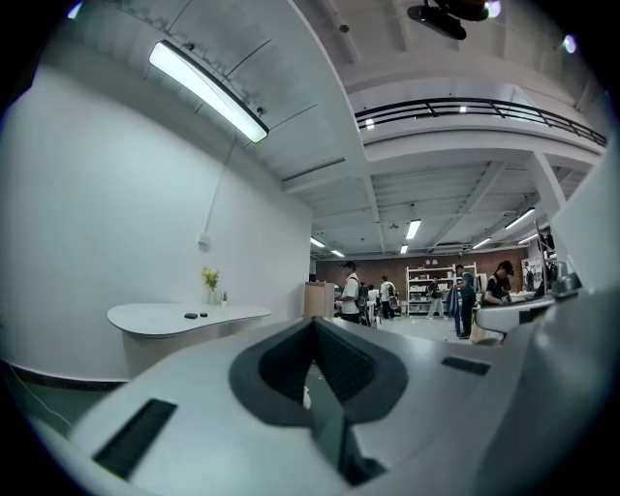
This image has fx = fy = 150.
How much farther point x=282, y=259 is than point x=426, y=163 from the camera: 83 cm.
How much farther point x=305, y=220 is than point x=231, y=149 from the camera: 135 cm.
